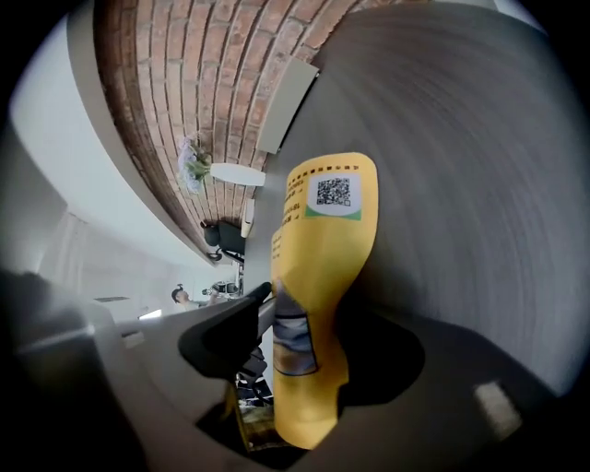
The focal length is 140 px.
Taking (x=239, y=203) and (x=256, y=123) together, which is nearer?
(x=256, y=123)

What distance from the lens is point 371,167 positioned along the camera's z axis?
0.093 m

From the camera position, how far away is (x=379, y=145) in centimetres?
7.9

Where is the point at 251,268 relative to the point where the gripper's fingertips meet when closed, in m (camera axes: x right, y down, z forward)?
(-0.208, 0.103, 0.487)

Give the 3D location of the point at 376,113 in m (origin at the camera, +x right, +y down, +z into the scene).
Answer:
(0.060, -0.093, 0.080)

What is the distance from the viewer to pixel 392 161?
70 mm

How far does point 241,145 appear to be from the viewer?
480 mm

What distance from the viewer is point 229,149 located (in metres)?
0.493

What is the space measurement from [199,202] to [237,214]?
297 mm

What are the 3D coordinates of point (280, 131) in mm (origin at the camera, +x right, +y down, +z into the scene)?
(-46, -255, 299)

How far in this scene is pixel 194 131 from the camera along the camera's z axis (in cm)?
38.0

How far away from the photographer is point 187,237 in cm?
143.4

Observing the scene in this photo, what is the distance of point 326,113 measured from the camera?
147 mm

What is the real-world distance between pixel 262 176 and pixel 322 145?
41.5 cm

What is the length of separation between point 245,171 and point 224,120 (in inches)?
8.01

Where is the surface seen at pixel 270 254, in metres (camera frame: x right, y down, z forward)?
(-0.065, 0.048, 0.308)

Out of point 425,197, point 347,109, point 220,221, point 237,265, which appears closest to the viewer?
point 425,197

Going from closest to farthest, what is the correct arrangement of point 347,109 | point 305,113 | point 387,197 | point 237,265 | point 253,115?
point 387,197
point 347,109
point 305,113
point 253,115
point 237,265

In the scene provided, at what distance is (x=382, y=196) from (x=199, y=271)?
4.112 meters

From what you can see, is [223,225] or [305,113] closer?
[305,113]

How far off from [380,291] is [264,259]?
0.326 meters

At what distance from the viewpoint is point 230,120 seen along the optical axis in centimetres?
37.2

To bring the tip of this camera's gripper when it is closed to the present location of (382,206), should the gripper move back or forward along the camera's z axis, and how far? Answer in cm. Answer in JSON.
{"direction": "back", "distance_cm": 2.9}

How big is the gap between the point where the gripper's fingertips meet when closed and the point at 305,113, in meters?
0.304

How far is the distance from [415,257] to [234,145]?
64.2 cm

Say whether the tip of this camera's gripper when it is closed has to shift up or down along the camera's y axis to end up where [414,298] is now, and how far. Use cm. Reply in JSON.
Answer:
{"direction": "up", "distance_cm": 2.1}

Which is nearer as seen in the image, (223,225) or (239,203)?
(239,203)
